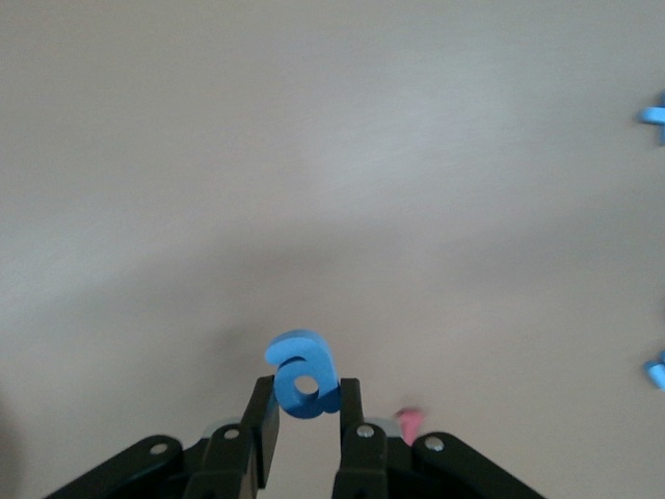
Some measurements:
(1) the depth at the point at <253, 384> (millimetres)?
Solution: 291mm or so.
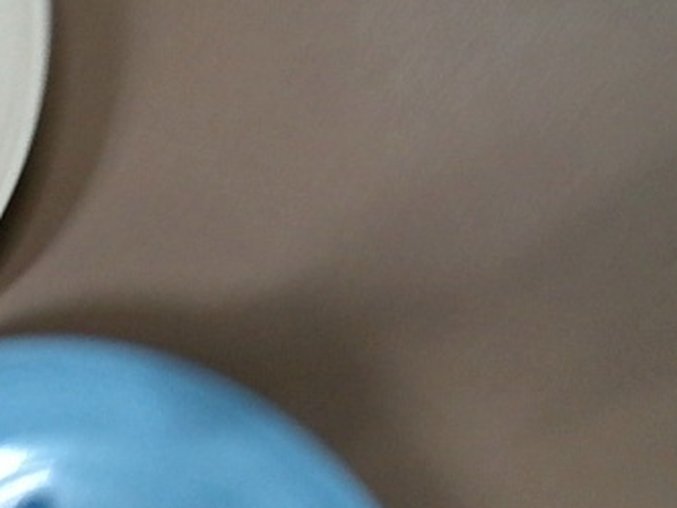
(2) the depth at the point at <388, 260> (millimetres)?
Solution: 209mm or so.
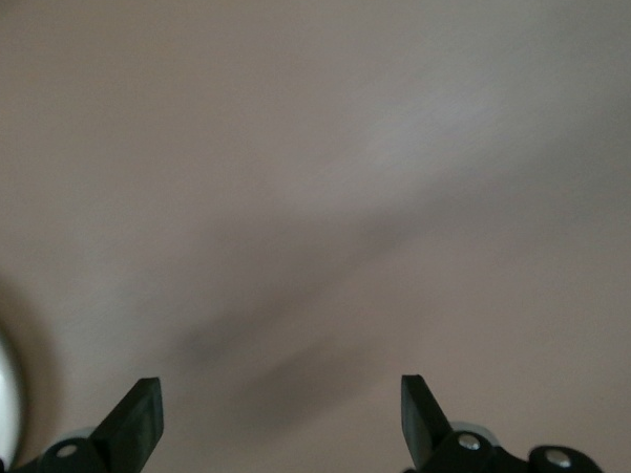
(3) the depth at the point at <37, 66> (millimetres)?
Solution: 271mm or so.
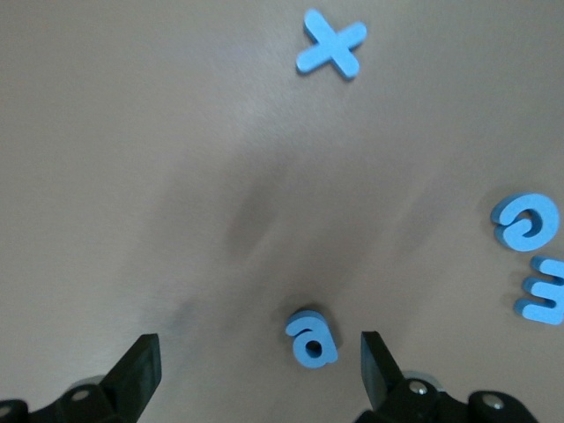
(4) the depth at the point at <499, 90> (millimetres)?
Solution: 177mm or so.
